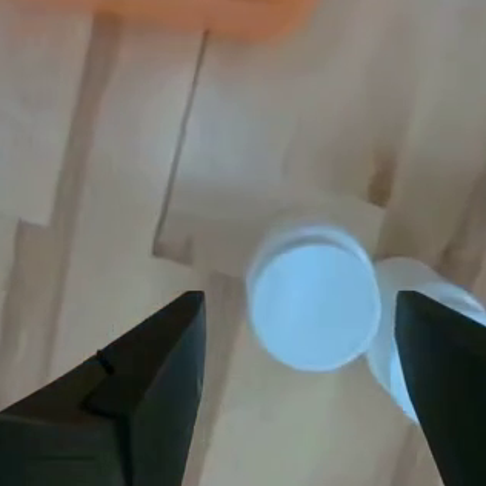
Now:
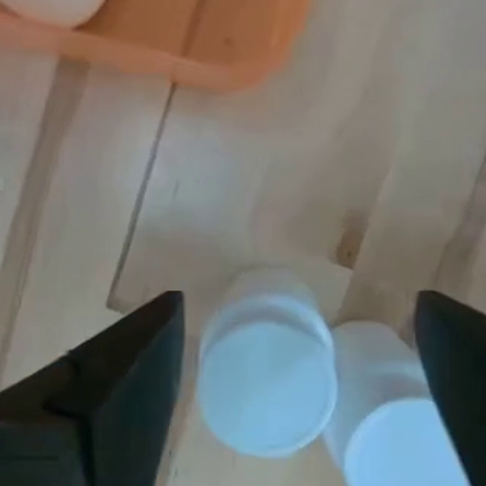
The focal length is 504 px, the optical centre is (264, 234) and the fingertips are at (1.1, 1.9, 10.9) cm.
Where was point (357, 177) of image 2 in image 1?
[383, 121]
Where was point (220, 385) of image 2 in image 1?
[269, 309]
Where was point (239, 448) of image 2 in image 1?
[291, 362]
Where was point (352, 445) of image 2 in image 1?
[392, 367]
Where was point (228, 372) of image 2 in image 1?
[276, 299]
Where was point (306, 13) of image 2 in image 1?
out of view
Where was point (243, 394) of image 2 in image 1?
[292, 314]
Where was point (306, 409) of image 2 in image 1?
[352, 327]
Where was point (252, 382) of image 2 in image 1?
[300, 302]
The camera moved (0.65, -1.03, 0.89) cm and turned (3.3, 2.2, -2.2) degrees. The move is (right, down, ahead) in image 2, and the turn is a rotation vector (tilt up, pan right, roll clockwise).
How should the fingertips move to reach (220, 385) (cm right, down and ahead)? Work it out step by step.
In image 1: (269, 309)
Lens distortion: small
Corrected for the turn = (269, 309) rotated by (-3.3, -2.2, 2.2) degrees = (246, 339)
Parallax in y = 339 - 385 = -46 px
Pixels from centre = 339 - 234 = 105 px
Depth = (focal length * move down - pixels from centre * move ahead) / parallax = (504 * (-1.03) - 105 * 0.89) / (-46) = (-519.12 - 93.45) / (-46) = -612.57 / (-46) = 13.3 cm
Right of the camera = (x - centre x) * depth / focal length = (220 - 264) * 13.3 / 504 = -1.2 cm
Down from the camera = (y - centre y) * depth / focal length = (385 - 234) * 13.3 / 504 = 4.0 cm
Offset = (right, down, depth) - fingertips = (-1.2, 4.0, 13.3) - (1.1, 1.9, 10.9) = (-2.3, 2.1, 2.4) cm
Between the fingers? no
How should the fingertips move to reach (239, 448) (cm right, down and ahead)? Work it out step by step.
In image 1: (291, 362)
Lens distortion: small
Corrected for the turn = (291, 362) rotated by (-3.3, -2.2, 2.2) degrees = (266, 394)
Parallax in y = 394 - 448 = -54 px
Pixels from centre = 394 - 234 = 160 px
Depth = (focal length * move down - pixels from centre * move ahead) / parallax = (504 * (-1.03) - 160 * 0.89) / (-54) = (-519.12 - 142.4) / (-54) = -661.52 / (-54) = 12.3 cm
Right of the camera = (x - centre x) * depth / focal length = (239 - 264) * 12.3 / 504 = -0.6 cm
Down from the camera = (y - centre y) * depth / focal length = (448 - 234) * 12.3 / 504 = 5.2 cm
Offset = (right, down, depth) - fingertips = (-0.6, 5.2, 12.3) - (1.1, 1.9, 10.9) = (-1.7, 3.3, 1.4) cm
Between the fingers? no
